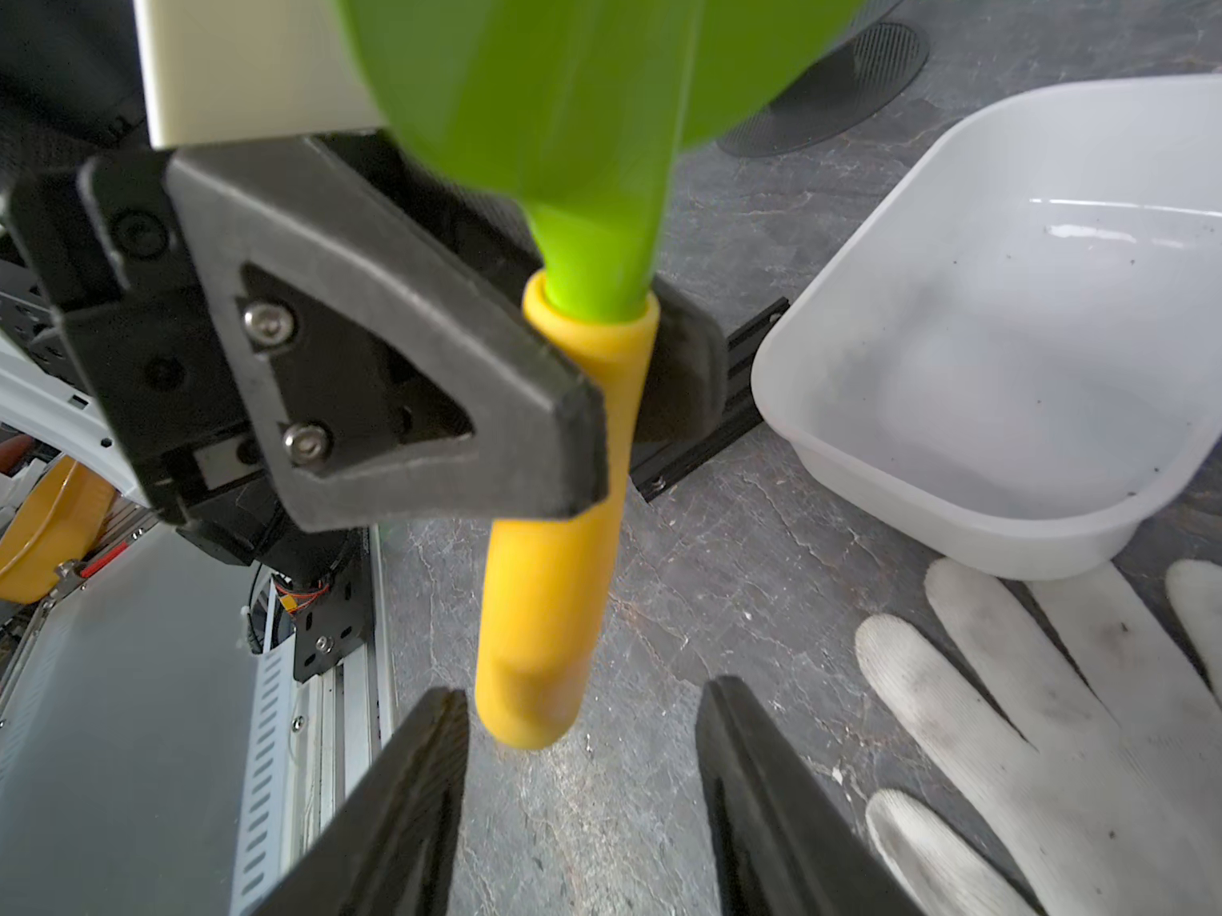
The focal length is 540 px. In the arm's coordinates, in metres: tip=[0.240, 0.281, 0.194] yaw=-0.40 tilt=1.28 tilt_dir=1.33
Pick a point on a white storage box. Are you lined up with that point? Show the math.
White storage box: pixel (988, 530)
Spot straight below the gripper: (799, 872)
Error right in the image ≈ 0.102 m
Error up in the image ≈ 0.081 m
Image right, in the arm's axes = (cos(yaw), sin(yaw)) = (cos(-0.40), sin(-0.40)) = (0.921, -0.389)
Image up, in the arm's axes = (-sin(yaw), cos(yaw)) = (0.389, 0.921)
Move = error right × image right + error up × image up = 0.102 × (0.921, -0.389) + 0.081 × (0.389, 0.921) = (0.125, 0.035) m
Goal = tip + move = (0.240, 0.281) + (0.125, 0.035) = (0.365, 0.316) m
Length of the move = √(0.125² + 0.035²) = 0.130 m
Lined up (within 0.02 m)? 0.130 ≥ 0.02, so no
